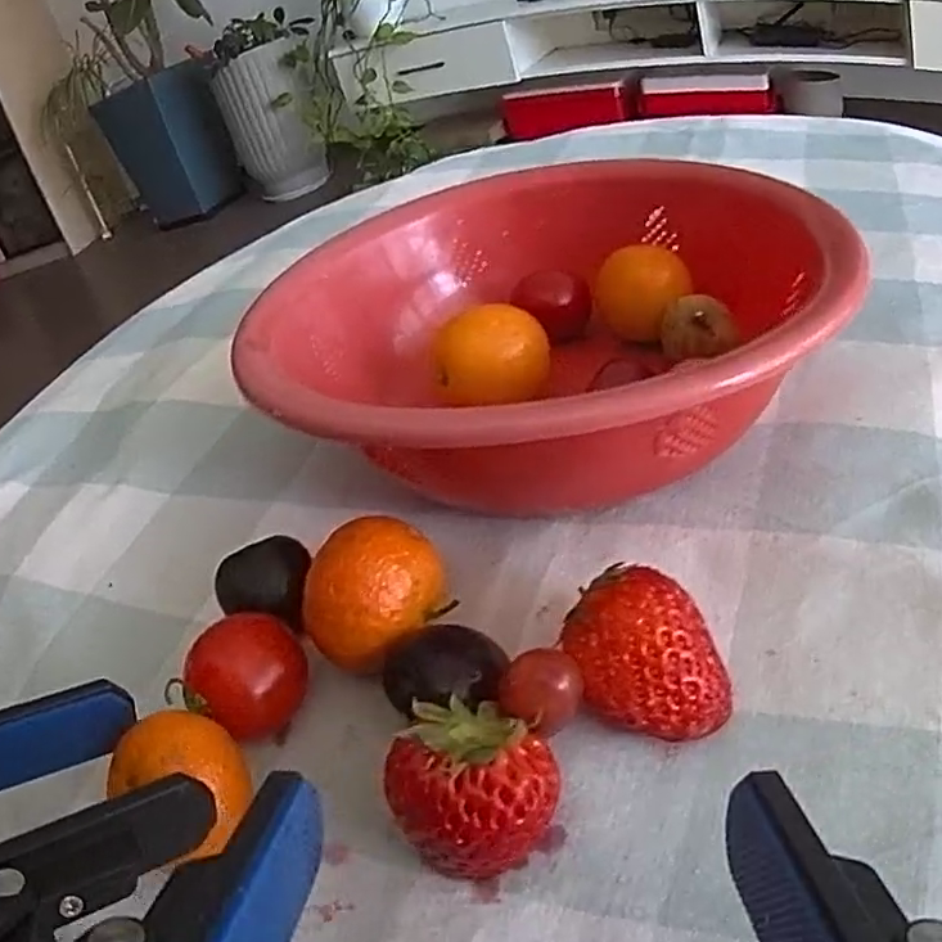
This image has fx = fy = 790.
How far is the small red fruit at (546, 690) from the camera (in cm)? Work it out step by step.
Real size: about 1.7 cm
Edge pixels: (510, 666), (577, 711)
Size in the image = sqrt((577 - 510)^2 + (711 - 666)^2) = 81 px
Depth = focal length * real size / size in the image = 790 * 1.7 / 81 = 16.6 cm
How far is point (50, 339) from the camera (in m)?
2.150
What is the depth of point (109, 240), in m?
2.787
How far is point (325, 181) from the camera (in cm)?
248.5
